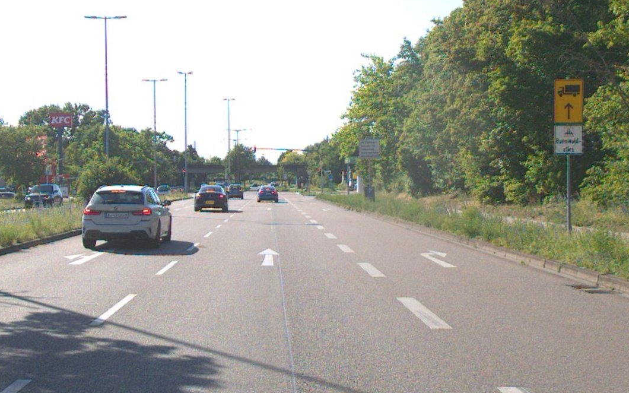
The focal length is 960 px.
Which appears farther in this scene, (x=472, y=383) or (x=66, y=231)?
(x=66, y=231)

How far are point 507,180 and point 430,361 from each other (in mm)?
32077

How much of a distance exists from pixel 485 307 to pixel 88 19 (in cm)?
4334

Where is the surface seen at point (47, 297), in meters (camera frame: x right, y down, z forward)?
(-3.72, 1.33, 13.27)

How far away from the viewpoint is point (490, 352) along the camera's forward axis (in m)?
9.08

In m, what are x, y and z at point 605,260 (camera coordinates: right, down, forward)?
(4.81, 1.00, 16.00)

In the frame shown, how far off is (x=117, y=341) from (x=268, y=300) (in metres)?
3.78

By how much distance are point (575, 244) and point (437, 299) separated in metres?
7.22

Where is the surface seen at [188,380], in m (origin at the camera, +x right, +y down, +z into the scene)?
(-1.01, 1.40, 7.67)

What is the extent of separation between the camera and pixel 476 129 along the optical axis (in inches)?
1821

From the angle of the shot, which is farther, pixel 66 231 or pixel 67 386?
pixel 66 231

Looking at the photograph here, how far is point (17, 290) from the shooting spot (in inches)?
554

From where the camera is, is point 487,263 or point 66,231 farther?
point 66,231

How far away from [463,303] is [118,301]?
4.61m

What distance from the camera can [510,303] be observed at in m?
12.9

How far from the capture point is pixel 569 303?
1299cm

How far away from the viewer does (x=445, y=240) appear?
2735 cm

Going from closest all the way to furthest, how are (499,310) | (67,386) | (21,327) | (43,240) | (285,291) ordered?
(67,386) < (21,327) < (499,310) < (285,291) < (43,240)

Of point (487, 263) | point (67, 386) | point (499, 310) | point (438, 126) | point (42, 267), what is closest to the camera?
point (67, 386)

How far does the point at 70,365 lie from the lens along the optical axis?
825cm

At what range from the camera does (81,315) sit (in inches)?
451

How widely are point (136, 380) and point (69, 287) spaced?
730 centimetres

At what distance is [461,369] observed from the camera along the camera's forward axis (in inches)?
326
